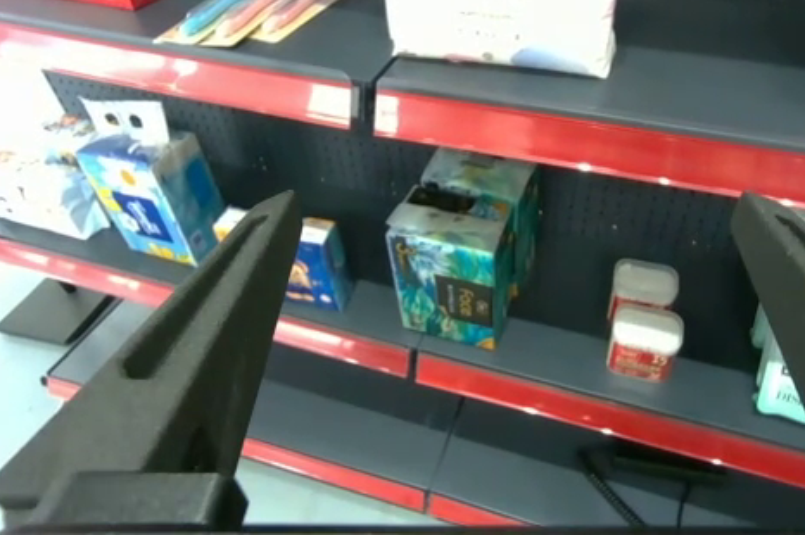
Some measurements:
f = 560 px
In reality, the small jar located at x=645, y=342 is 0.08m wide.
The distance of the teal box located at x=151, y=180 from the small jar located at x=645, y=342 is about 0.66m.
